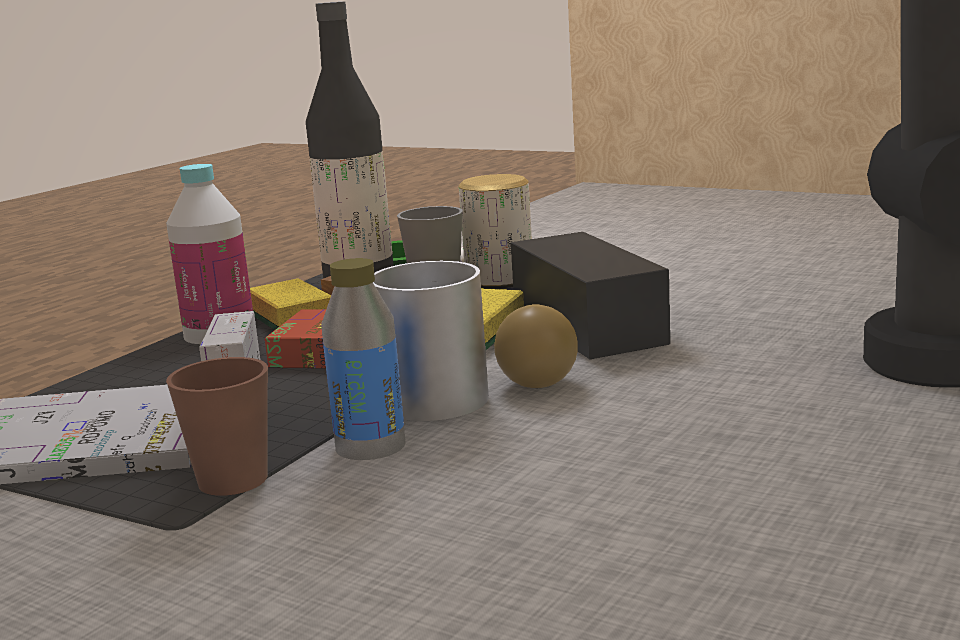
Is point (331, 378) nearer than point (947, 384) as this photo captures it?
Yes

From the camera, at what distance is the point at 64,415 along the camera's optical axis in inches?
34.22

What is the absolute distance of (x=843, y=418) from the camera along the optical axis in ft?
2.634

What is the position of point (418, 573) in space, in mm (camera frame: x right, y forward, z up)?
(-35, 635, -143)

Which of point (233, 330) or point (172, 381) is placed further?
point (233, 330)

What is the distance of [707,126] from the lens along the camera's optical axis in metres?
1.616

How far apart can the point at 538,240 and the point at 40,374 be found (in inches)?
89.29

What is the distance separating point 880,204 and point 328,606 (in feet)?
1.796

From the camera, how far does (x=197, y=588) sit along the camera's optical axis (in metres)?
0.636

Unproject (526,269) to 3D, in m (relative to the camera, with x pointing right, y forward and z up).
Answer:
(0.044, 1.059, 0.048)

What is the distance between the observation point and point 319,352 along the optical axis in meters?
0.973

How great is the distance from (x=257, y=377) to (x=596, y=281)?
323mm

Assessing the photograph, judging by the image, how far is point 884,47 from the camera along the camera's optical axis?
1454 millimetres

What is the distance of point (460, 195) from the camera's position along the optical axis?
118.0 centimetres

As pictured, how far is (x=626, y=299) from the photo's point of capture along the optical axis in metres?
0.948

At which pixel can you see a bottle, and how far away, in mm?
(206, 253), 1042 mm

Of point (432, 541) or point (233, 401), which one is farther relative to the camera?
point (233, 401)

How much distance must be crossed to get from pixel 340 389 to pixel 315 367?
8.05 inches
